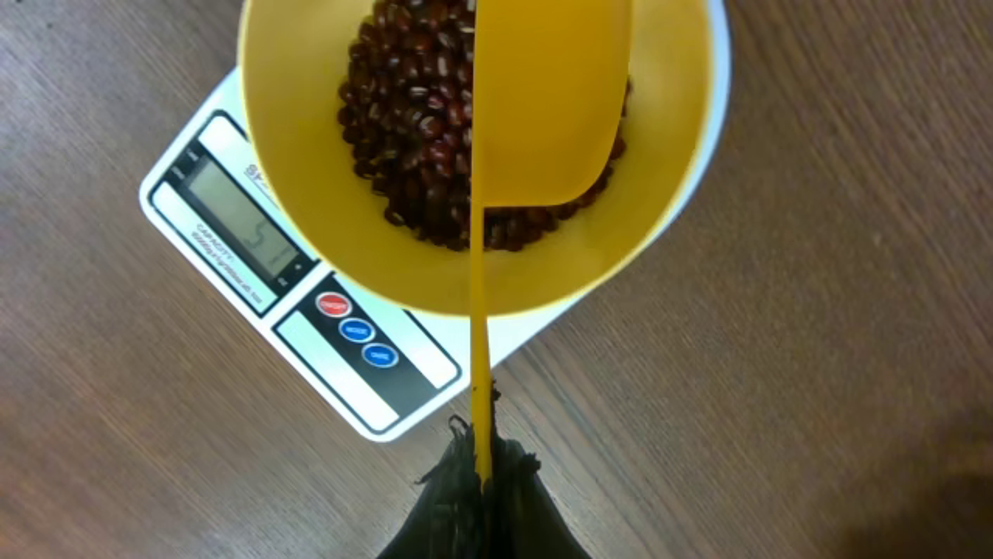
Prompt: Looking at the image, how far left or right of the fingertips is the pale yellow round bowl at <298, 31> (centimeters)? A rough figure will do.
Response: It's 6 centimeters to the left.

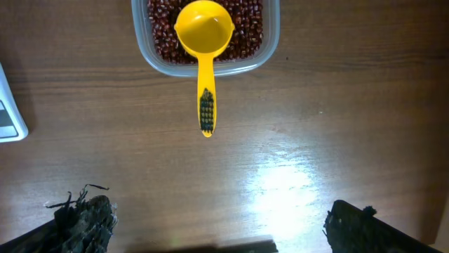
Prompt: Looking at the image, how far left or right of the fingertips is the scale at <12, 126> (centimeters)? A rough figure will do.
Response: It's 29 centimeters to the left.

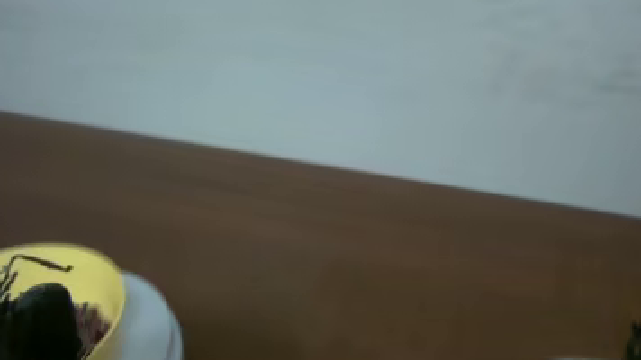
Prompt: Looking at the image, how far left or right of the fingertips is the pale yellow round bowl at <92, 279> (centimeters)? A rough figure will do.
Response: It's 17 centimeters to the left.

